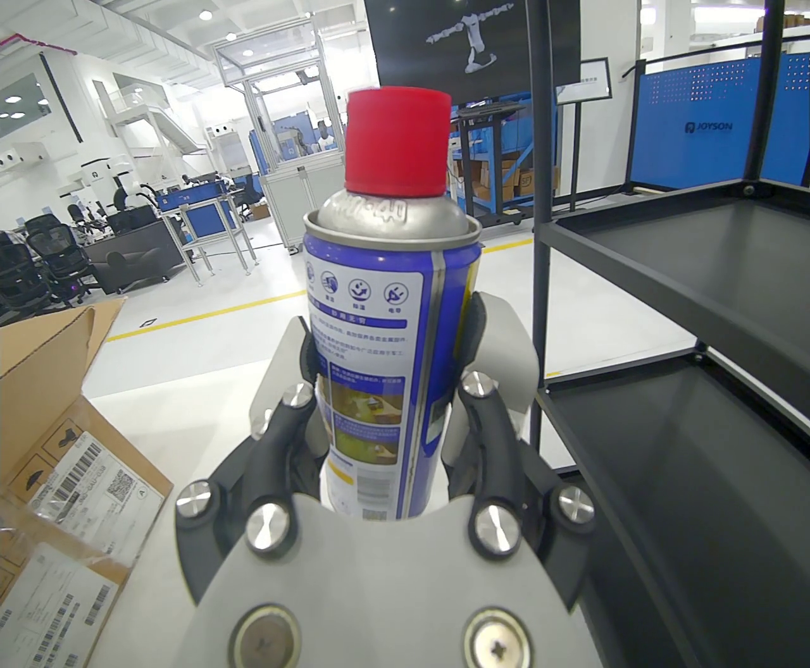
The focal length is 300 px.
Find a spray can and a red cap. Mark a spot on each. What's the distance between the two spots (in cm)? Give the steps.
Spray can: pixel (392, 253), depth: about 8.5 cm
Red cap: pixel (397, 133), depth: about 8.2 cm
Gap across the image: about 3.3 cm
Depth gap = 8.5 - 8.2 = 0.3 cm
Distance = sqrt(gap across the image^2 + depth gap^2) = sqrt(3.3^2 + 0.3^2) = 3.3 cm
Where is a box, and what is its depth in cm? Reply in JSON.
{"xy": [83, 500], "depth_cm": 25.1}
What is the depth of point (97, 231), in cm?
325.5
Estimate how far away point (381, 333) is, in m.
0.093
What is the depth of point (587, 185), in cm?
289.1
